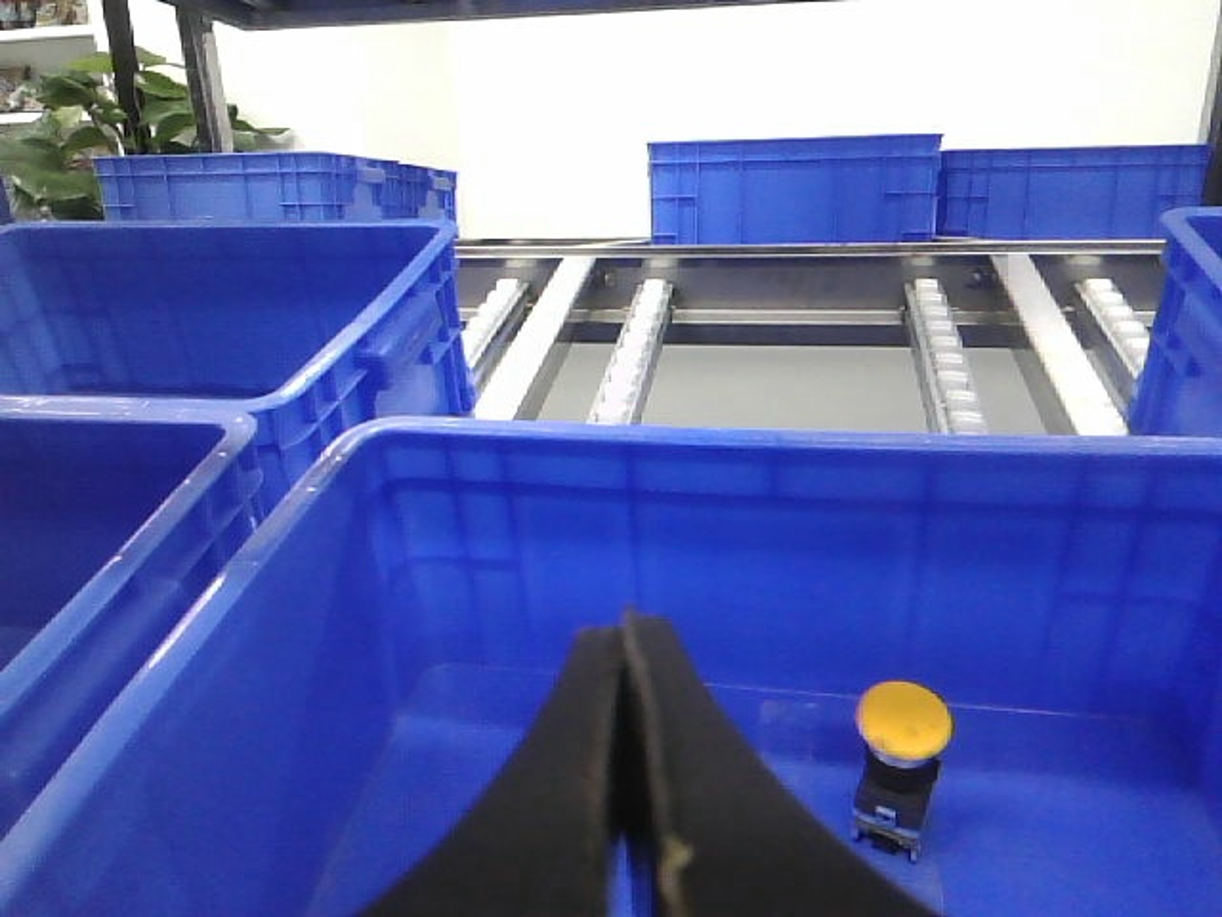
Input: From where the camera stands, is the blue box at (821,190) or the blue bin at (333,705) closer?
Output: The closer one is the blue bin.
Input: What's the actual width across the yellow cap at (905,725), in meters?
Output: Around 0.039 m across.
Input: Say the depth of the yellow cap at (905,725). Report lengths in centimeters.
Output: Depth: 40.0 cm.
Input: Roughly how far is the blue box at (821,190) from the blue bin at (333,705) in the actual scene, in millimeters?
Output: About 1226 mm apart.
